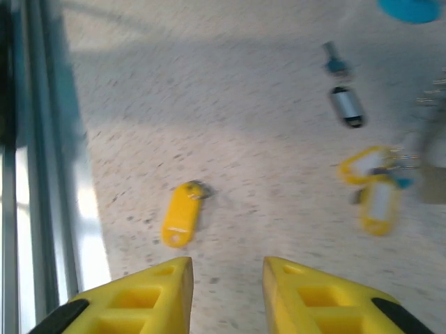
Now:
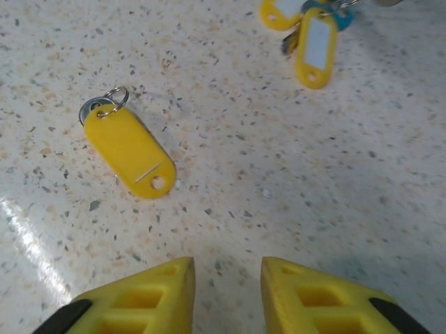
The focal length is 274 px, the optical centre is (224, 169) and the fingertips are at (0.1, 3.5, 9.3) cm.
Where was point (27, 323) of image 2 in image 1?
out of view
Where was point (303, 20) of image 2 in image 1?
[371, 182]
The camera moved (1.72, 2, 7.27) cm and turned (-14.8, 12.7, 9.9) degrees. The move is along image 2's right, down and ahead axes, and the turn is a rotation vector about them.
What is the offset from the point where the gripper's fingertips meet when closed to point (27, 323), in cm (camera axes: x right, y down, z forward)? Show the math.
In image 1: out of view, so can't triangulate
Depth ~ 10.0 cm
Right of the camera = (x - centre x) * depth / focal length = (27 - 224) * 10.0 / 274 = -7.2 cm
Down from the camera = (y - centre y) * depth / focal length = (323 - 169) * 10.0 / 274 = 5.6 cm
Offset = (right, down, depth) - fingertips = (-7.2, 5.6, 10.0) - (0.1, 3.5, 9.3) = (-7.3, 2.1, 0.7) cm
If I closed now, would that point be between the fingertips? no
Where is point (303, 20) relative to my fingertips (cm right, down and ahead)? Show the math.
In image 1: (371, 182)
Lens distortion: small
Without the rotation = (371, 182) rotated by (14.8, -12.7, -9.9) degrees = (297, 93)
Shift in y = 93 - 20 = 73 px
Pixels from centre = 93 - 169 = -76 px
Depth = (focal length * move down - pixels from centre * move ahead) / shift = (274 * 2 - (-76) * 7.27) / 73 = (548 - (-552.52)) / 73 = 1100.52 / 73 = 15.1 cm
Right of the camera = (x - centre x) * depth / focal length = (303 - 224) * 15.1 / 274 = 4.4 cm
Down from the camera = (y - centre y) * depth / focal length = (20 - 169) * 15.1 / 274 = -8.2 cm
Offset = (right, down, depth) - fingertips = (4.4, -8.2, 15.1) - (0.1, 3.5, 9.3) = (4.3, -11.7, 5.8) cm
If I closed now, would that point be between the fingertips? no
